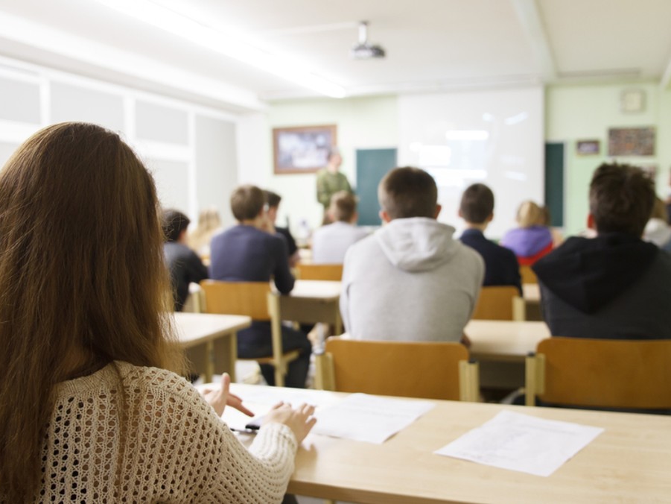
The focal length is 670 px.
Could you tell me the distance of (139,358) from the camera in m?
0.96

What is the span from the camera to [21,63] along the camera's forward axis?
6440 mm

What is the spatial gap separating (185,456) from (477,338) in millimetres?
1754

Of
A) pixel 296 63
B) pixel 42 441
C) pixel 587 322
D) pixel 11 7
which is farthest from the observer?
pixel 296 63

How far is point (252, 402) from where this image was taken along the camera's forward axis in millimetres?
1687

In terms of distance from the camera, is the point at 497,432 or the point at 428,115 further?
the point at 428,115

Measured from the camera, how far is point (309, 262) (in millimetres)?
6231

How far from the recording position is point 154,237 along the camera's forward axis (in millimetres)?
1016

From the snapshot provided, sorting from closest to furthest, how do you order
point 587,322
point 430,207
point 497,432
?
point 497,432 < point 587,322 < point 430,207

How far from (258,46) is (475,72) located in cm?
292

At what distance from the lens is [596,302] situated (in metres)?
2.15

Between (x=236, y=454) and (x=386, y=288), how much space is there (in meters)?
1.41

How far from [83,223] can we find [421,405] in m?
0.97

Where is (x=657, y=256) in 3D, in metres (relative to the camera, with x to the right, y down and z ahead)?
(1.03, 0.01, 2.15)

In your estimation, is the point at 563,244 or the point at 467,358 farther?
the point at 563,244

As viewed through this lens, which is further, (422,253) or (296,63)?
(296,63)

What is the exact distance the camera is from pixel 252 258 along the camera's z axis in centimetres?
383

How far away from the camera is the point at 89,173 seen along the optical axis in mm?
928

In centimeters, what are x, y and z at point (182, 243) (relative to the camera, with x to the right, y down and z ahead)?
(-92, -5, 405)

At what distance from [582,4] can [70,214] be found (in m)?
5.44

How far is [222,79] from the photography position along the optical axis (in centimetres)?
853

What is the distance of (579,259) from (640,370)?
449mm

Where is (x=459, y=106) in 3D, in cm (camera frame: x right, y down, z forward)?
(165, -194, 898)
